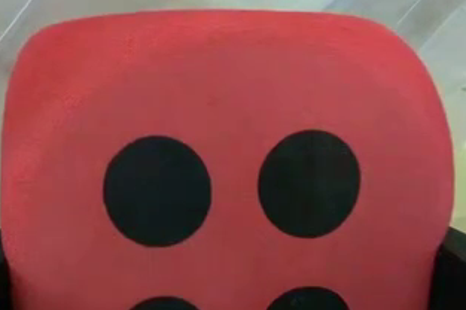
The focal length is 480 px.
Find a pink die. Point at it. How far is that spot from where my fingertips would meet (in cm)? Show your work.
Where the fingertips would meet: at (207, 226), depth ≈ 11.0 cm
Pink die: at (230, 219), depth ≈ 7.6 cm
Forward = object depth - fingertip depth = 7.6 - 11.0 = -3.4 cm
Right of the fingertips ≈ 0.0 cm
Down from the fingertips ≈ -0.7 cm
Total distance = sqrt(forward^2 + right^2 + down^2) = sqrt((-3.4)^2 + 0.0^2 + (-0.7)^2) = 3.5 cm
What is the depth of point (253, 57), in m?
0.074
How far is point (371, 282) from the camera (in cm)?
7.8
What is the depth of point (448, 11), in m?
0.160
